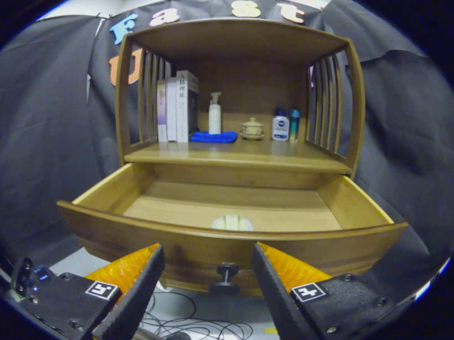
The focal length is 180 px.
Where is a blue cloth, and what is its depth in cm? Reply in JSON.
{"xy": [201, 137], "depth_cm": 54.3}
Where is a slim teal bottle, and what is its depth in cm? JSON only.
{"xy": [295, 115], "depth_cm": 56.1}
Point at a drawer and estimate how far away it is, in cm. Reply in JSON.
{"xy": [157, 203], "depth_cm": 39.1}
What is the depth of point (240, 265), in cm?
15.7
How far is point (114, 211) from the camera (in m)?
0.304
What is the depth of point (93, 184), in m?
1.003
